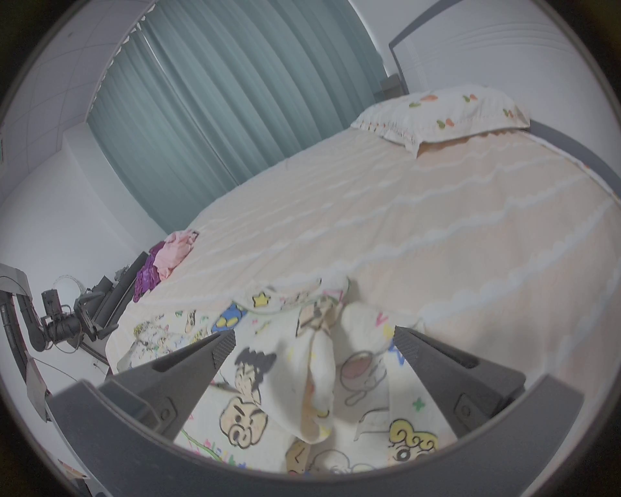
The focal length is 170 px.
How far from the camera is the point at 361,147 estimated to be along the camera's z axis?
1.581 feet

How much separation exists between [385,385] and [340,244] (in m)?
0.159

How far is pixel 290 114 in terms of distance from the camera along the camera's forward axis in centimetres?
115.1

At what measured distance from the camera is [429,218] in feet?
0.551

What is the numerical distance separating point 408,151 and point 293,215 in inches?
11.58

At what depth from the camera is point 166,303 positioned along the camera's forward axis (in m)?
0.362

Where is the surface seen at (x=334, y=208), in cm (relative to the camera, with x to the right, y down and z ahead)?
(4.1, -7.0, 28.1)

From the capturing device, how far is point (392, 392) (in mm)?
83

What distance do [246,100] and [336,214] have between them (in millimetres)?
1538

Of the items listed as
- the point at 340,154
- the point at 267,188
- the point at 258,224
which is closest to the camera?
the point at 258,224

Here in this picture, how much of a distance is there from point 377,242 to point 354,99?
5.009ft

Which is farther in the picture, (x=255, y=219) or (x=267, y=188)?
(x=267, y=188)

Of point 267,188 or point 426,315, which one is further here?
point 267,188

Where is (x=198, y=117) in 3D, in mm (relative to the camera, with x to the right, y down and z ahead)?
(-1040, -1216, 1115)

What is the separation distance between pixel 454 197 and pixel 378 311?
181mm

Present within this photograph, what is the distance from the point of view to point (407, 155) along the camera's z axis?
0.988 feet

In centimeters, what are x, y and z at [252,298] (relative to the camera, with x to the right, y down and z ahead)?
(-7.0, 6.0, 19.1)

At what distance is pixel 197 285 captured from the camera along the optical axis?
0.335m

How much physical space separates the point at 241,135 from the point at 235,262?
4.903ft

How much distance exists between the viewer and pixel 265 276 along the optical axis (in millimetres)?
240

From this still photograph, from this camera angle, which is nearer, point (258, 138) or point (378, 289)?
point (378, 289)

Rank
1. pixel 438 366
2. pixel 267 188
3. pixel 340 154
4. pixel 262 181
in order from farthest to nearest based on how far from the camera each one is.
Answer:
pixel 262 181 → pixel 267 188 → pixel 340 154 → pixel 438 366

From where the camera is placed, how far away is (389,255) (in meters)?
0.164
